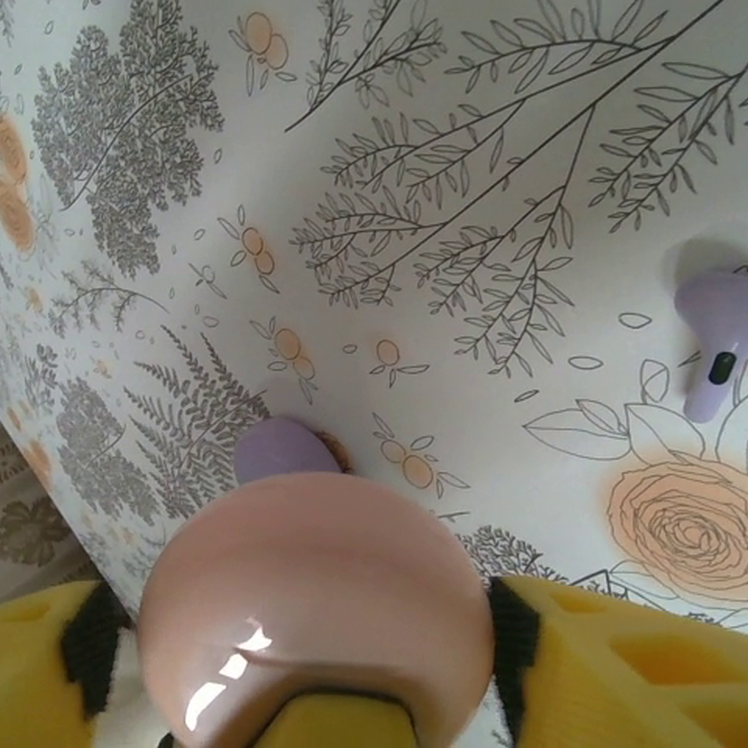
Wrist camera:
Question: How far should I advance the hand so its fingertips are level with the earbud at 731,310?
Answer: 3cm

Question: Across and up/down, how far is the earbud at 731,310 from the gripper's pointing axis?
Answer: 8cm to the right, 4cm up

